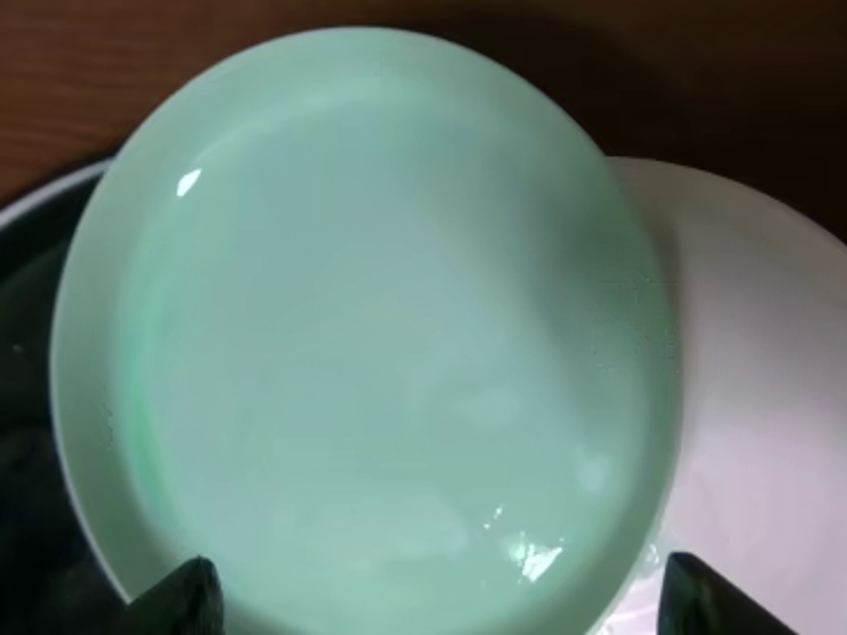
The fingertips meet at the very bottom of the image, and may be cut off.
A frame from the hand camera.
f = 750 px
How far must you still advance to be level with the white plate seen at x=827, y=500 in cm?
Approx. 9.1 centimeters
quick check: the white plate seen at x=827, y=500 left or right of the tool tip
Right
